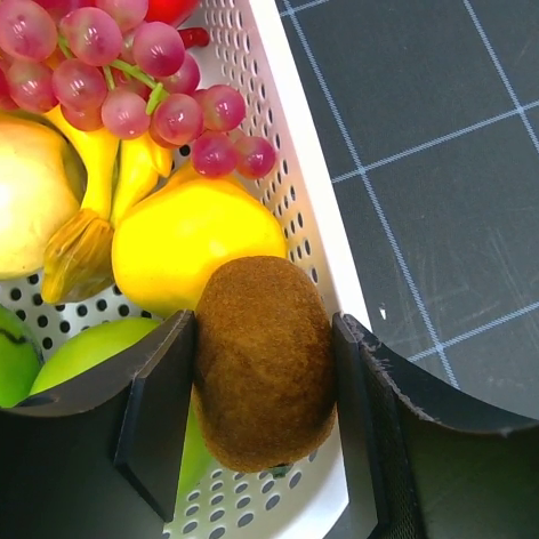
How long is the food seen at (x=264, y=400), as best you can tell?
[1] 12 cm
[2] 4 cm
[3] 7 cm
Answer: 3
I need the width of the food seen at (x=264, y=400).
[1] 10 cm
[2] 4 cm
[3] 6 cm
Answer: 2
